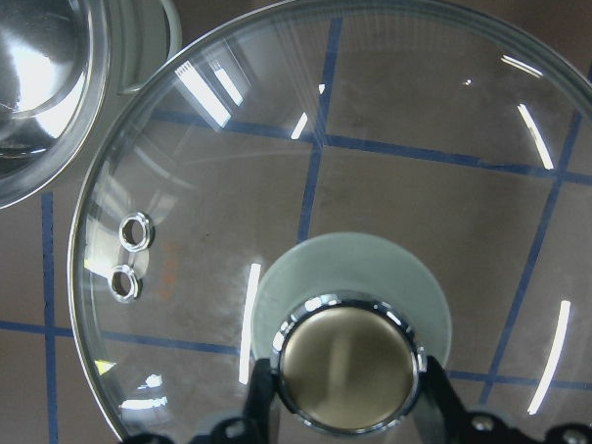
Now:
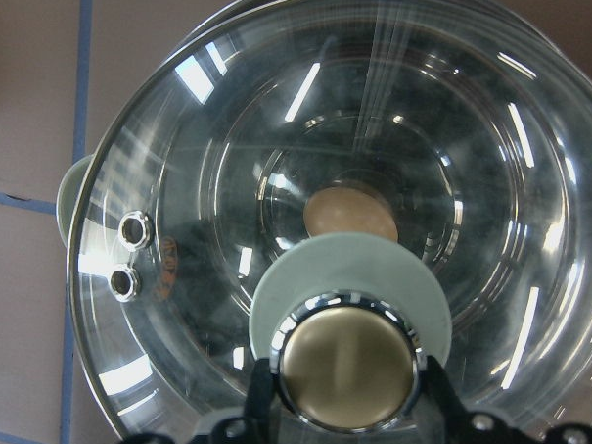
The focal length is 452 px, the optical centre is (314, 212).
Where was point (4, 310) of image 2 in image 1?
out of view
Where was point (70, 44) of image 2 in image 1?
out of view
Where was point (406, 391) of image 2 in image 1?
moved
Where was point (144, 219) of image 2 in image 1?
moved
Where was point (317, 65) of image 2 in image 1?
out of view
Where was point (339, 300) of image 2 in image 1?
moved
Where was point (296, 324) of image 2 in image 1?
moved
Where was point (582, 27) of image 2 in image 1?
out of view
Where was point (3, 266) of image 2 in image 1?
out of view
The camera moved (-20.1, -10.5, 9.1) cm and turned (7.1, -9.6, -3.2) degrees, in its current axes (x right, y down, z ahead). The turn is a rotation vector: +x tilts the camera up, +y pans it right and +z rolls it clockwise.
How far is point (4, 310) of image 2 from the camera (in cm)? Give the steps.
Same point in image 1: out of view, so can't triangulate
Depth: about 40.3 cm
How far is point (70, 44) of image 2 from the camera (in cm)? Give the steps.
Same point in image 1: out of view, so can't triangulate
Depth: about 34.6 cm
